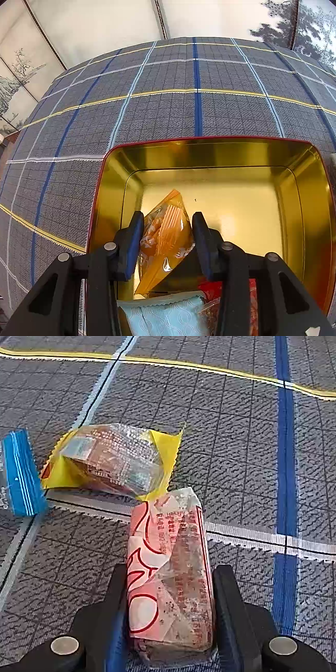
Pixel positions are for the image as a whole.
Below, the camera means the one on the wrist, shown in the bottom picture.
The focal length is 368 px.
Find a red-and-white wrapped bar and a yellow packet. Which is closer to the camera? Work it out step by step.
Red-and-white wrapped bar: at (169, 573), depth ~ 10.0 cm
Yellow packet: at (112, 460), depth ~ 14.0 cm
Depths: 10.0 < 14.0
Closer to the camera: red-and-white wrapped bar
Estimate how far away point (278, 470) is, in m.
0.17
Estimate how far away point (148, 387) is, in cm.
20.5
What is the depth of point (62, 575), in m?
0.13
